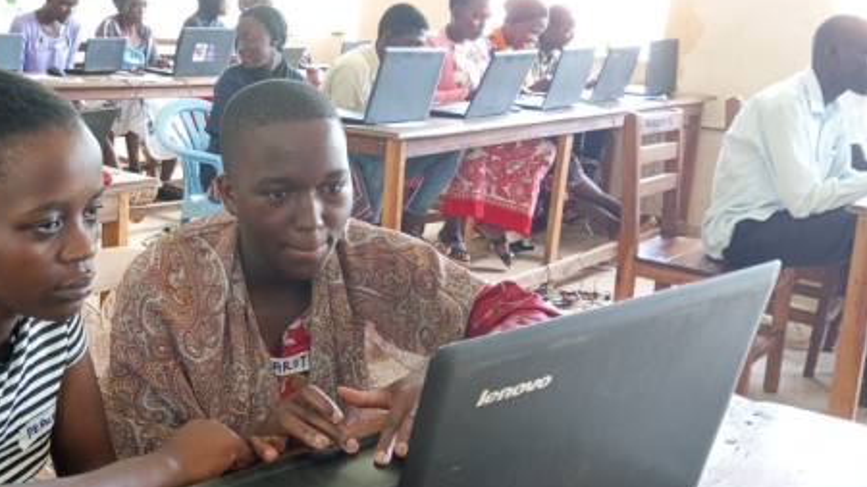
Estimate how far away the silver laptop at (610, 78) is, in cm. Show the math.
Opposite edges: (627, 46), (602, 102)
Actual span: about 29.2 cm
Apparent span = sqrt((627 - 602)^2 + (102 - 46)^2) = 61 px
Focal length: about 960 px
Distance = focal length * actual span / apparent span = 960 * 29.2 / 61 = 459.5 cm
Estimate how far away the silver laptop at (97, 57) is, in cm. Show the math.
Opposite edges: (75, 65), (122, 64)
Actual span: about 23.3 cm
Apparent span = sqrt((122 - 75)^2 + (65 - 64)^2) = 47 px
Distance = focal length * actual span / apparent span = 960 * 23.3 / 47 = 475.9 cm
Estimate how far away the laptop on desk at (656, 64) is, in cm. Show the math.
Opposite edges: (656, 40), (656, 96)
Actual span: about 29.0 cm
Apparent span = 96 - 40 = 56 px
Distance = focal length * actual span / apparent span = 960 * 29.0 / 56 = 497.1 cm
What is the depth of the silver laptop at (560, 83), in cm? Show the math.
Opposite edges: (594, 49), (541, 109)
Actual span: about 35.0 cm
Apparent span = sqrt((594 - 541)^2 + (109 - 49)^2) = 80 px
Distance = focal length * actual span / apparent span = 960 * 35.0 / 80 = 420.0 cm
